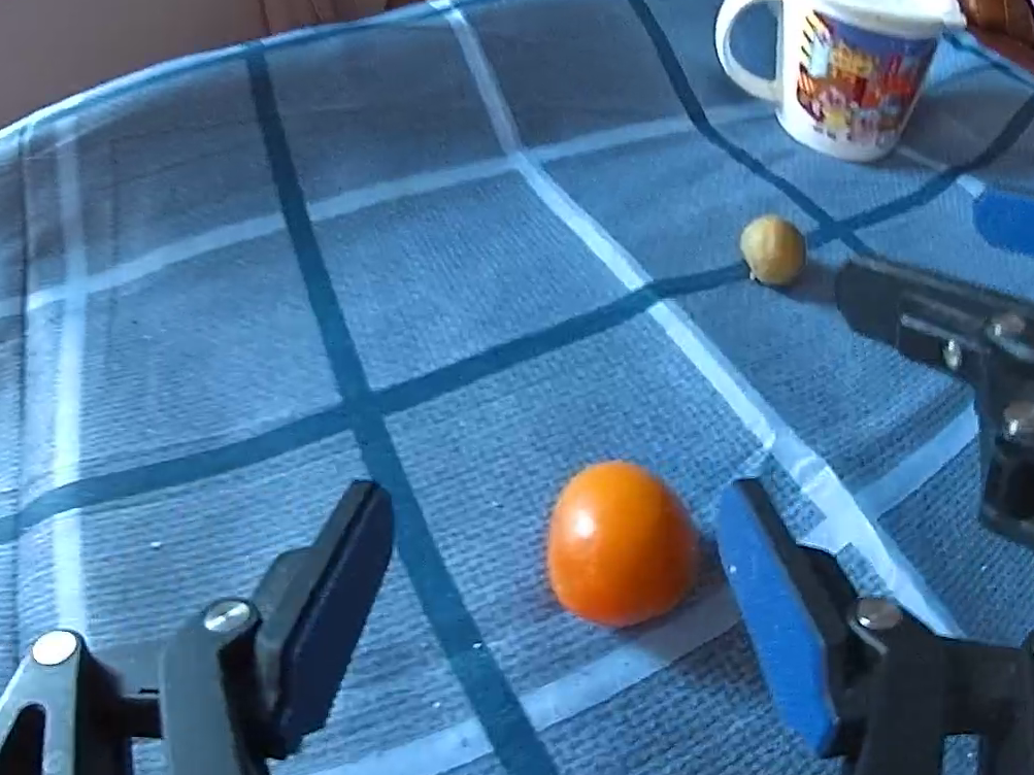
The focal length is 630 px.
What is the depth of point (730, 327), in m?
0.208
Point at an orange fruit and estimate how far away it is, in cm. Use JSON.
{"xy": [621, 542], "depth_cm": 12.6}
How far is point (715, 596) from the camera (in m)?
0.145
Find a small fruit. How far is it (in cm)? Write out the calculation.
Pixel: (773, 250)
Opposite edges: (763, 215), (786, 287)
Apparent size = sqrt((786 - 763)^2 + (287 - 215)^2) = 76 px
Real size: about 2.8 cm
Distance = focal length * real size / apparent size = 630 * 2.8 / 76 = 23.2 cm
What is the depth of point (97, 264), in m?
0.217
